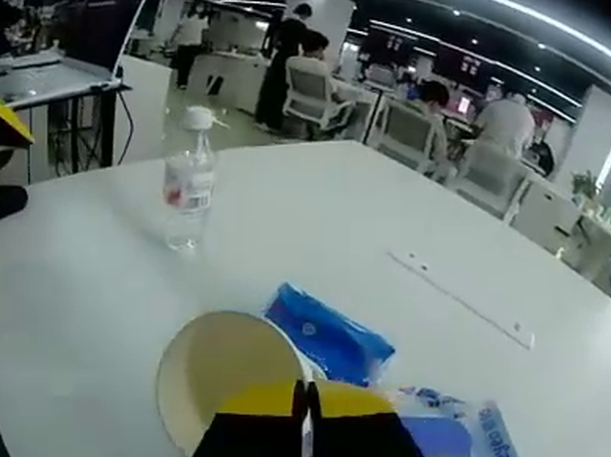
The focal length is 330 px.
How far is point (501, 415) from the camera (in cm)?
27.2
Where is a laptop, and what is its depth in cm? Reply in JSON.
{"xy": [46, 76], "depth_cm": 50.7}
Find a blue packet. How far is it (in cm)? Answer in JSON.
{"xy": [347, 350], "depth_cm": 31.2}
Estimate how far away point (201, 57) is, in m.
4.84
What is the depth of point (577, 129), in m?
3.69
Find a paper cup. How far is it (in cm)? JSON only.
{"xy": [228, 350], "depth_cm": 14.1}
